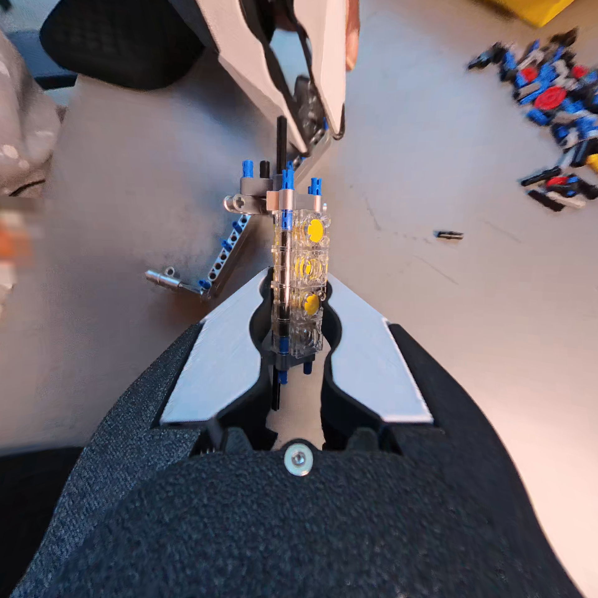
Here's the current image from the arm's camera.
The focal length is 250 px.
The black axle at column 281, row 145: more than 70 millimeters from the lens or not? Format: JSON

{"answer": true}

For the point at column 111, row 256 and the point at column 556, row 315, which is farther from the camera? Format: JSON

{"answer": "point at column 111, row 256"}

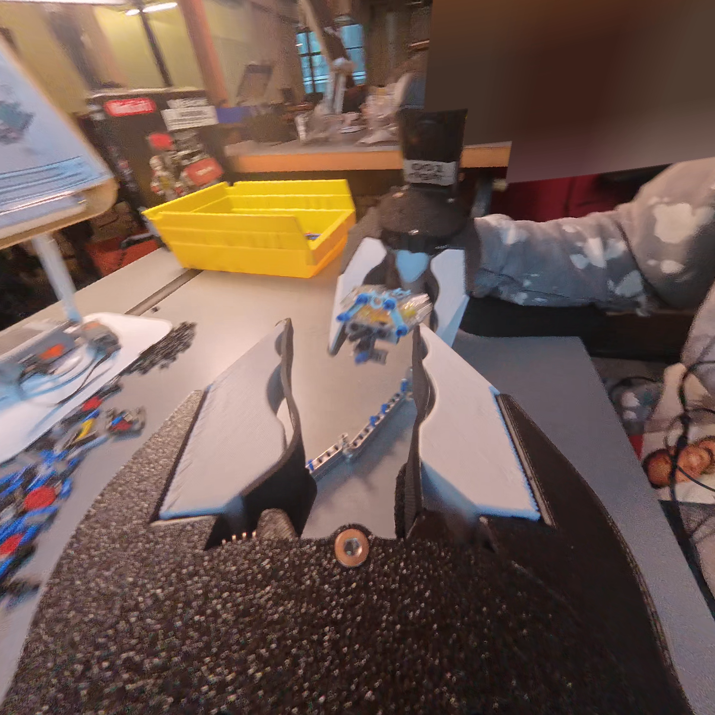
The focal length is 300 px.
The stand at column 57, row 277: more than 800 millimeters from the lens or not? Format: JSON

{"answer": false}

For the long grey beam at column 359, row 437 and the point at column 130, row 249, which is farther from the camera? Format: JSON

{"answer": "point at column 130, row 249"}

